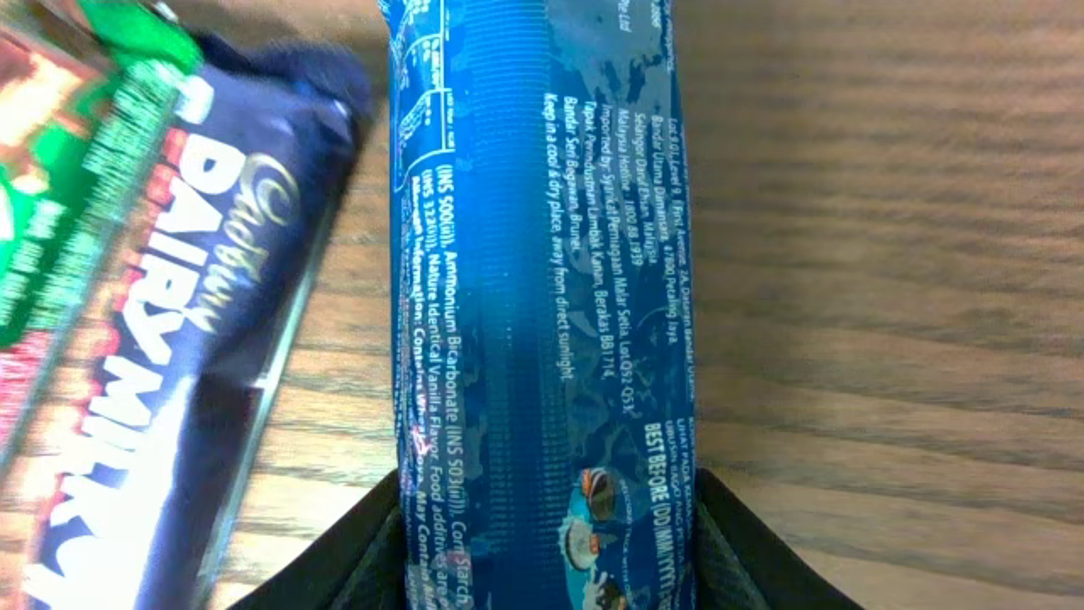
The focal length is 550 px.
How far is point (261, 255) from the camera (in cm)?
10.1
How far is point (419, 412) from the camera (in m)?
0.07
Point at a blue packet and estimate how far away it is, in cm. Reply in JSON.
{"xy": [544, 271], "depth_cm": 7.2}
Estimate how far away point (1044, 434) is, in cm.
10.9
